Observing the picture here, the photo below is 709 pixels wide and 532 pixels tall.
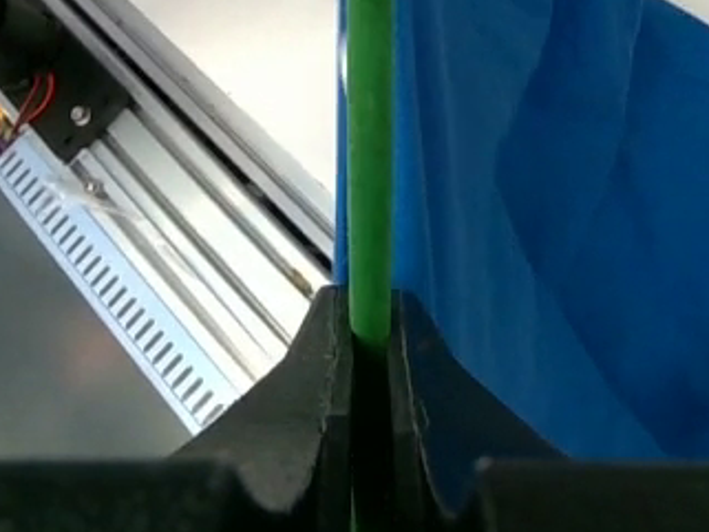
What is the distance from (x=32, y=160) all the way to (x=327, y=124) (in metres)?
0.236

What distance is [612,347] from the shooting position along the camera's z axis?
47.1 cm

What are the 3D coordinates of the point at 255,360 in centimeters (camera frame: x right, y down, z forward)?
(-6.2, 5.9, 55.3)

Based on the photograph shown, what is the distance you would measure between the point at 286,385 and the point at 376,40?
50 mm

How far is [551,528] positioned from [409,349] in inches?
2.98

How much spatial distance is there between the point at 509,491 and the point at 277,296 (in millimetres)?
526

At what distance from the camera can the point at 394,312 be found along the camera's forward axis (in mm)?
124

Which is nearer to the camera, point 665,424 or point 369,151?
point 369,151

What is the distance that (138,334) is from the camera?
58.5 centimetres

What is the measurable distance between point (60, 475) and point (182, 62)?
2.030ft

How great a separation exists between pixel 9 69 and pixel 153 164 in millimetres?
133

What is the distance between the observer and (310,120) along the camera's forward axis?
1.884 ft

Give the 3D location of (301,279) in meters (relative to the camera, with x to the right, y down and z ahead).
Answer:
(-0.033, 0.008, 0.554)

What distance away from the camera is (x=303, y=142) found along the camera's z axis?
573mm

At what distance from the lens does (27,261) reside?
62.9 centimetres

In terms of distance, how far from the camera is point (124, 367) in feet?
1.921

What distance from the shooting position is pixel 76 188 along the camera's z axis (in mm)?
625

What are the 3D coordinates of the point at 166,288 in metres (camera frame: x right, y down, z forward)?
(-0.125, 0.014, 0.585)

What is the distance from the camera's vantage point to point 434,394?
0.311 feet
